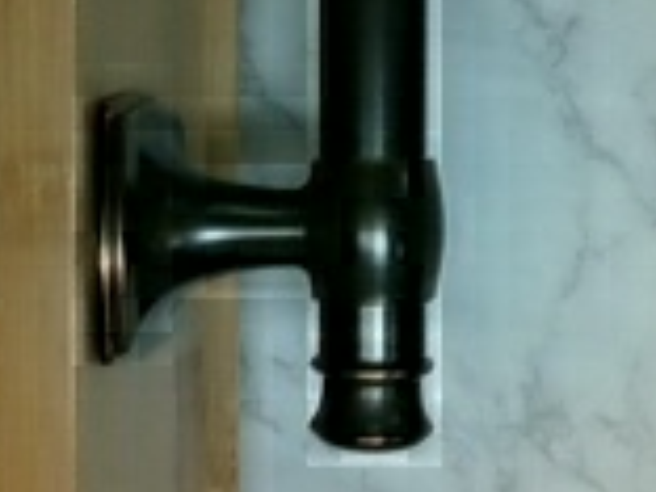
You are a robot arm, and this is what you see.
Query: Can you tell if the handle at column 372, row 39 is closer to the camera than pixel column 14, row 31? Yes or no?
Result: No
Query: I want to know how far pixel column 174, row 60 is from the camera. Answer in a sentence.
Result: Pixel column 174, row 60 appears at a camera distance of 28.7 centimeters.
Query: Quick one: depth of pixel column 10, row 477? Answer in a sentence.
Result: From where the picture was taken, pixel column 10, row 477 is about 21.9 centimeters away.
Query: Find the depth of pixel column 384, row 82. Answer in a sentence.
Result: Along the camera's viewing axis, pixel column 384, row 82 is 24.4 centimeters out.
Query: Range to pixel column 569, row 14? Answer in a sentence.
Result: The camera sees pixel column 569, row 14 at a depth of 32.7 centimeters.
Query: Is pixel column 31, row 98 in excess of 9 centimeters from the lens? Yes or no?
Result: Yes
